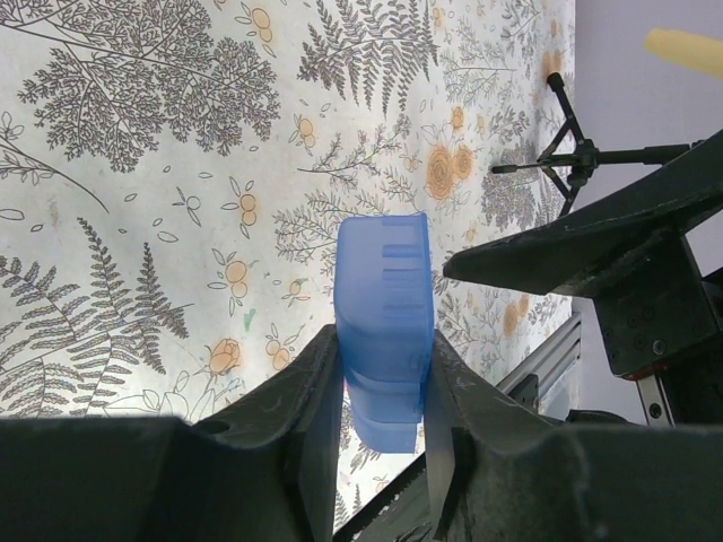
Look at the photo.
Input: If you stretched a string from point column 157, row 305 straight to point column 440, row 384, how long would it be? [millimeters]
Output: 169 mm
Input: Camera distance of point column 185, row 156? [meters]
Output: 0.231 m
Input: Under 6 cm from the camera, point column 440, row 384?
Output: No
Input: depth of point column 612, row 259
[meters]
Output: 0.188 m
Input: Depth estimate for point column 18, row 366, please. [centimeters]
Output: 18.7 cm
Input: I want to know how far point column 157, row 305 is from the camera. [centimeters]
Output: 22.6 cm
